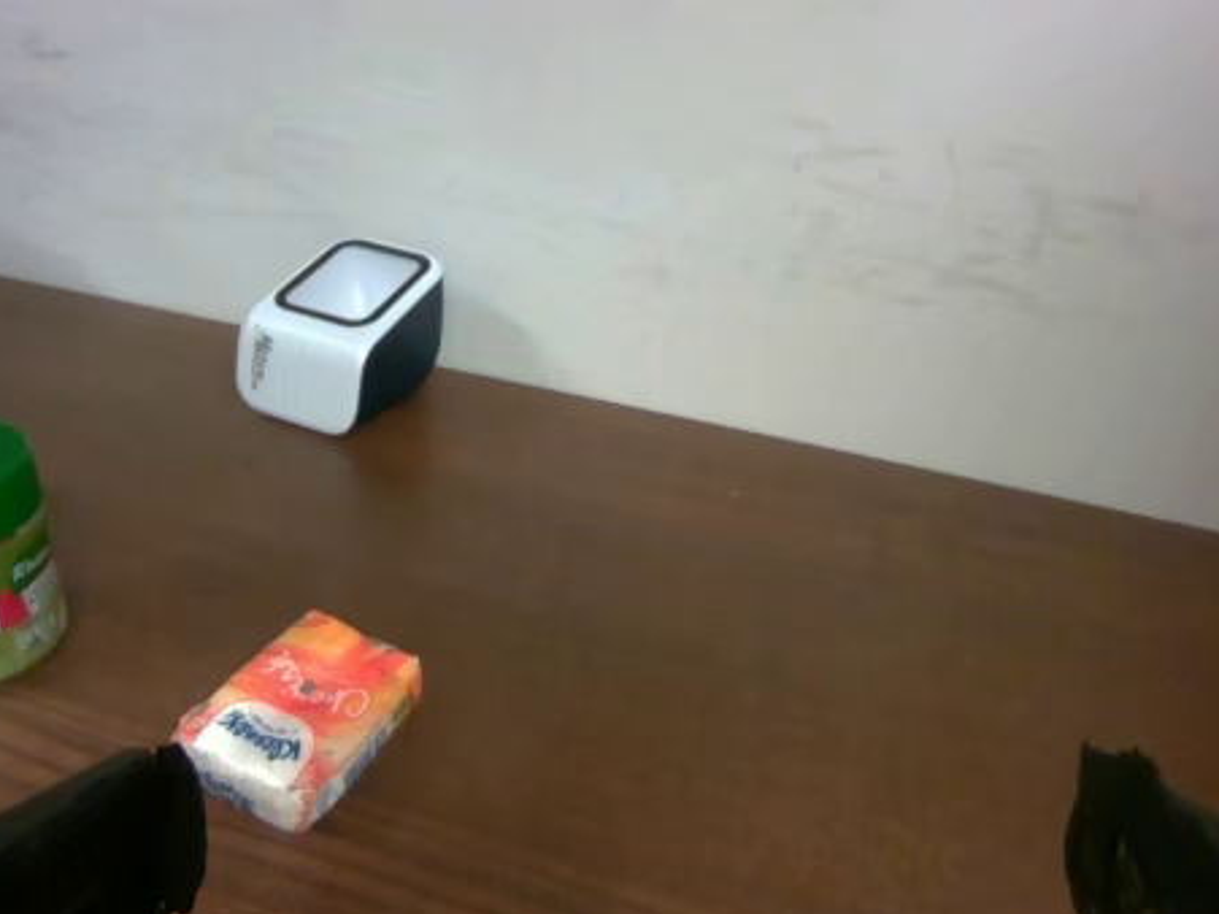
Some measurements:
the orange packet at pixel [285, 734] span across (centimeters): 8
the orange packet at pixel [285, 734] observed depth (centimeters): 29
